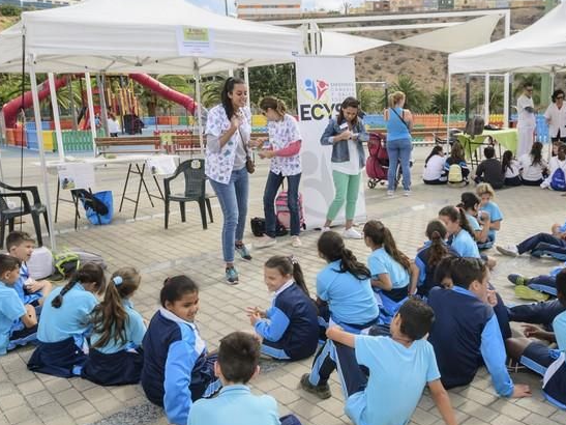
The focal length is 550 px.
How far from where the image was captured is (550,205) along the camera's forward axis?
856 centimetres

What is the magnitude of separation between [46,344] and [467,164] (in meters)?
9.22

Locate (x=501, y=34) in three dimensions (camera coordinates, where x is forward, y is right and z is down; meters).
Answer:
(53.77, 22.19, -18.02)

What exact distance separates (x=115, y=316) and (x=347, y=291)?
1477mm

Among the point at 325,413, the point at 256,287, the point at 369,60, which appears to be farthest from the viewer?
the point at 369,60

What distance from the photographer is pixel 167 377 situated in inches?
116

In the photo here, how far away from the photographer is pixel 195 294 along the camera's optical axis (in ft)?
9.88

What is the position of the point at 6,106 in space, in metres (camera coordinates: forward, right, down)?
(24.56, -11.92, -4.62)

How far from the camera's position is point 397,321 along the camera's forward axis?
2722 mm

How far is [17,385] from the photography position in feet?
12.6

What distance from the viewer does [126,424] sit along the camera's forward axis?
10.8ft

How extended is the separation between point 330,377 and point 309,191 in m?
4.00

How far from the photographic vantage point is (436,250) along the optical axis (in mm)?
4181

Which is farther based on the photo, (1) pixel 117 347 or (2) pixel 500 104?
(2) pixel 500 104

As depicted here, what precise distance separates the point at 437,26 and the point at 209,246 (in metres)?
13.2

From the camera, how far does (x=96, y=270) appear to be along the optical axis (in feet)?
12.4

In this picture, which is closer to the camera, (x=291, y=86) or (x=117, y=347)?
(x=117, y=347)

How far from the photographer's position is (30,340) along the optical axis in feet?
14.5

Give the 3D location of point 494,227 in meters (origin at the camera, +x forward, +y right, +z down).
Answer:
(6.06, 2.41, 0.17)

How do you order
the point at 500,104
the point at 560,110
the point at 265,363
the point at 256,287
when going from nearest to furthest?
1. the point at 265,363
2. the point at 256,287
3. the point at 560,110
4. the point at 500,104

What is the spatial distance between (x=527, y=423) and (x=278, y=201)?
4.83 metres

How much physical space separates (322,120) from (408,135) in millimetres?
2995

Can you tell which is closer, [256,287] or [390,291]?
[390,291]
